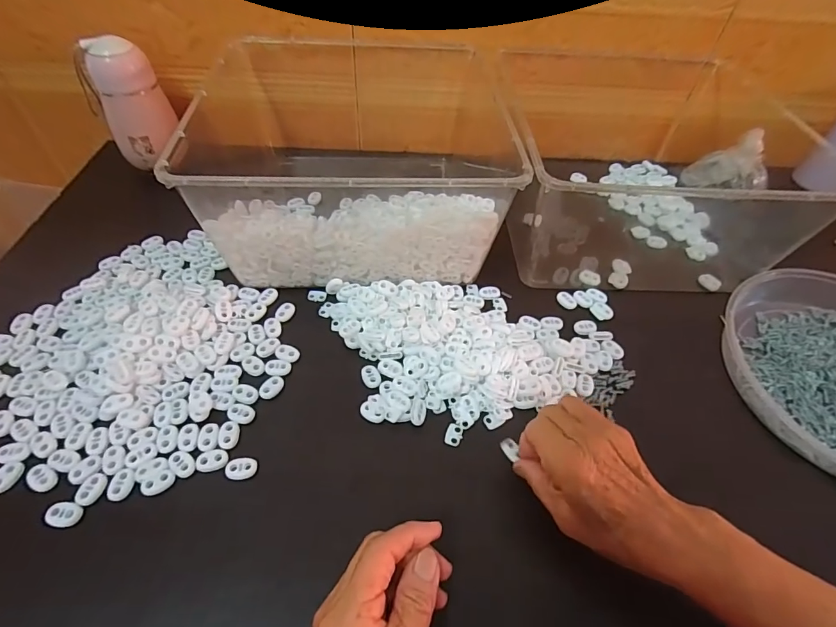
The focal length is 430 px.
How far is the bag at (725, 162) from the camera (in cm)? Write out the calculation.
Endpoints: (679, 174), (767, 174)
Actual size: about 11.7 cm
Size in the image = 767 - 679 = 88 px
Depth = focal length * actual size / size in the image = 430 * 11.7 / 88 = 57.2 cm
